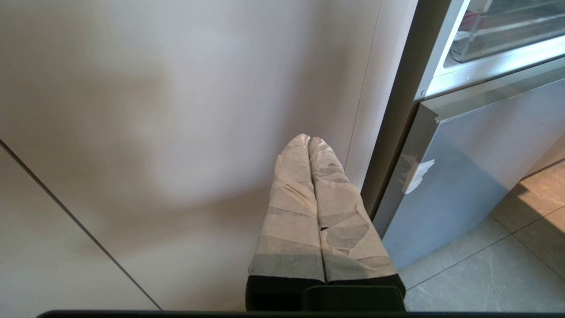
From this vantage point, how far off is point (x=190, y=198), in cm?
around 46.3 cm
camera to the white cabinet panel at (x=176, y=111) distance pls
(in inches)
around 13.8 in
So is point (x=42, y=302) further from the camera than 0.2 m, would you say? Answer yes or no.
yes
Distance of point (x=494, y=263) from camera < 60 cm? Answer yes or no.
no
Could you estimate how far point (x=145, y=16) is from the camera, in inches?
around 10.7 in
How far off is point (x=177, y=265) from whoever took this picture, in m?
around 0.580 m
